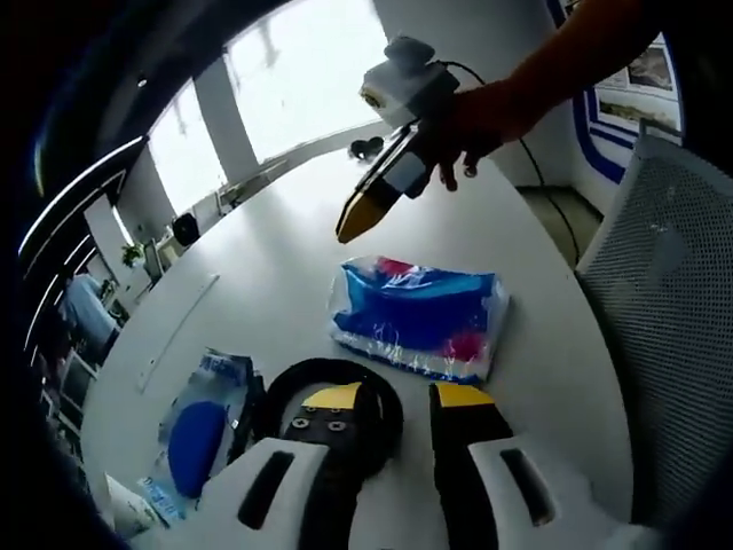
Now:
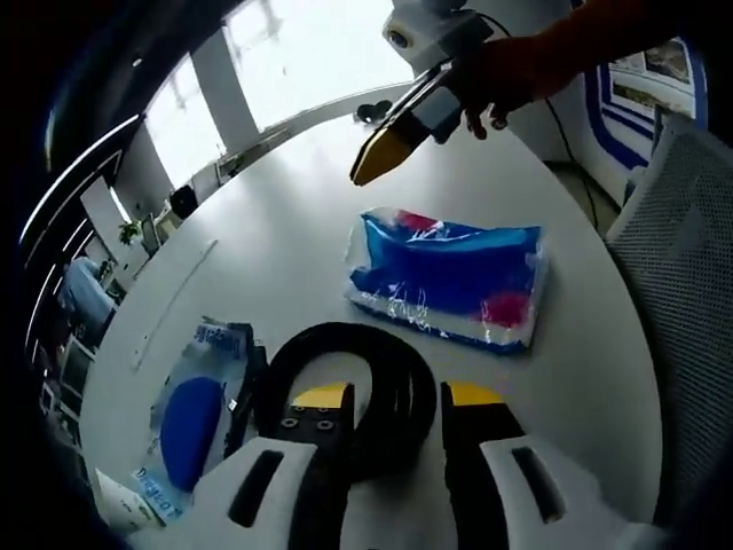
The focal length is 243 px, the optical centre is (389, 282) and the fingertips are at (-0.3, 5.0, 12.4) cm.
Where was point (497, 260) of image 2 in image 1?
[457, 304]
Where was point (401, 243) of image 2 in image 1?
[377, 290]
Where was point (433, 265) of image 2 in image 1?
[403, 309]
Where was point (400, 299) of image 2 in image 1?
[376, 338]
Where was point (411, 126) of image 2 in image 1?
[383, 191]
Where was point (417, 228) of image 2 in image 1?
[394, 273]
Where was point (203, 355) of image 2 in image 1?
[208, 382]
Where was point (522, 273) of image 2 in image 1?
[480, 314]
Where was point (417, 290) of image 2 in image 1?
[391, 330]
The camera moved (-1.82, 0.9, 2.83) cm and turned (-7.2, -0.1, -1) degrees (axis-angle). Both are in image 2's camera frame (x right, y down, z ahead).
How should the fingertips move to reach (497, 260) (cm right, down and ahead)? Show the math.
Same point in image 1: (457, 304)
Lens distortion: too large to triangulate
Depth by eye ≈ 14.1 cm
Right of the camera ≈ 6.8 cm
Down from the camera ≈ -1.3 cm
Offset = (right, down, depth) − fingertips = (6.8, -1.3, 14.1) − (-0.3, 5.0, 12.4) = (7.1, -6.3, 1.7) cm
Is that point where the fingertips would close? no
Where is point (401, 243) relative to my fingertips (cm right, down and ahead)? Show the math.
Same point in image 1: (377, 290)
Lens distortion: small
Corrected for the turn = (377, 290) rotated by (7.2, 0.1, 1) degrees = (378, 259)
Shift in x = 378 − 401 = -23 px
Pixels from centre = 378 − 389 = -11 px
Depth = (focal length × move right − pixels from centre × move ahead) / shift = (243 × (-1.82) − (-11) × 2.83) / (-23) = (-442.26 − (-31.13)) / (-23) = -411.13 / (-23) = 17.9 cm
Right of the camera = (x − centre x) × depth / focal length = (401 − 389) × 17.9 / 243 = 0.9 cm
Down from the camera = (y − centre y) × depth / focal length = (243 − 282) × 17.9 / 243 = -2.9 cm
Offset = (right, down, depth) − fingertips = (0.9, -2.9, 17.9) − (-0.3, 5.0, 12.4) = (1.2, -7.9, 5.5) cm
Is that point where the fingertips would close? no
